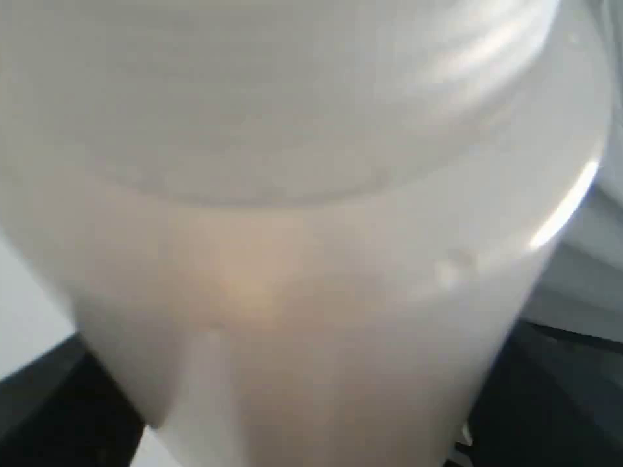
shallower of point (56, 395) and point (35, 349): point (56, 395)
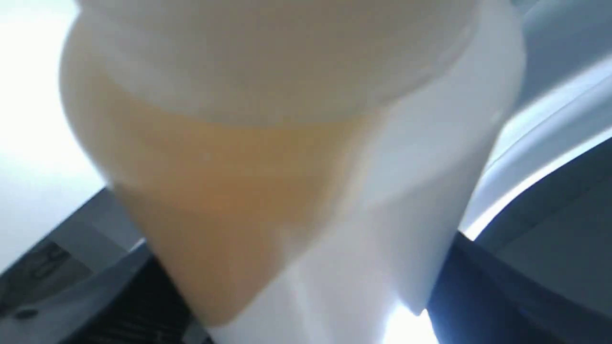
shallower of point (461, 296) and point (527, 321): point (527, 321)
